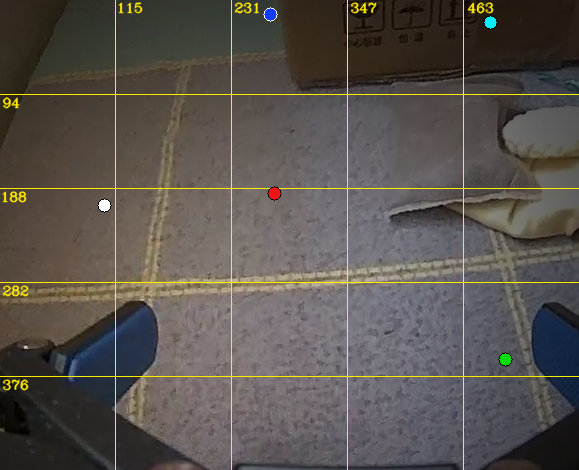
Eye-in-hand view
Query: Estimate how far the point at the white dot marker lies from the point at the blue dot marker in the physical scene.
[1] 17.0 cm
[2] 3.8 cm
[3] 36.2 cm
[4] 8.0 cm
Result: [1] 17.0 cm
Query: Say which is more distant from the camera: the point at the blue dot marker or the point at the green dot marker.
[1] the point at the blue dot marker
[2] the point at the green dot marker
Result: [1] the point at the blue dot marker
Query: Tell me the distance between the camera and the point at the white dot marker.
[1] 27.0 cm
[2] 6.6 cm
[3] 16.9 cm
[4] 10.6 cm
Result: [1] 27.0 cm
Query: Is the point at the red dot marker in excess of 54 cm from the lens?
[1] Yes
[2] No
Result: [2] No
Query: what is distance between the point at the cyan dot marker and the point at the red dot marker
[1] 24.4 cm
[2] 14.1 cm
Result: [2] 14.1 cm
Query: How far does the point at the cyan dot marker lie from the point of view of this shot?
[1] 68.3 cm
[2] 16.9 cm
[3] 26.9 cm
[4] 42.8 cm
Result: [3] 26.9 cm
